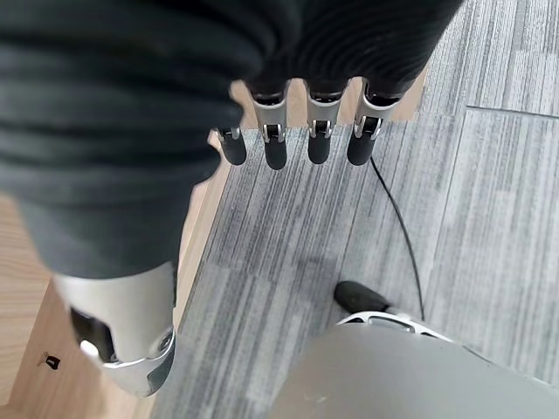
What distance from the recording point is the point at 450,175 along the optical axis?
552mm

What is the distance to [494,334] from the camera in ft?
1.609

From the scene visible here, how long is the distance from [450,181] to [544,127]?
0.200 metres

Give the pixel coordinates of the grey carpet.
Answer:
(489,209)

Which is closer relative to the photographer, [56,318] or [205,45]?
[205,45]

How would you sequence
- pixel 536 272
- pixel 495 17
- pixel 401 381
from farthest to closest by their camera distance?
pixel 495 17
pixel 536 272
pixel 401 381

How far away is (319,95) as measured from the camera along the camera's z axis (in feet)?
0.440

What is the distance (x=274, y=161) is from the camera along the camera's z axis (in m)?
0.208

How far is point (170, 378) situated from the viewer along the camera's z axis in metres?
0.619

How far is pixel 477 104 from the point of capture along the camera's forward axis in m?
0.560

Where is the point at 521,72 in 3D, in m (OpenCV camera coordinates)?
(0.522, -0.304, 0.547)

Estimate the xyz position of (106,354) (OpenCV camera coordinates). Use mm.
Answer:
(-49, 41, 86)

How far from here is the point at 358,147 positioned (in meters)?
0.172

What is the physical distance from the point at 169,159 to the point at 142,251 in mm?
26

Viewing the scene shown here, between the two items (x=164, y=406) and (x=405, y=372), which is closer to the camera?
(x=405, y=372)

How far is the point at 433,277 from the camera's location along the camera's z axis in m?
0.530

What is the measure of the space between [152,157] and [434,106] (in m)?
0.686

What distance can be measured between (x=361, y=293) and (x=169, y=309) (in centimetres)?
49.6
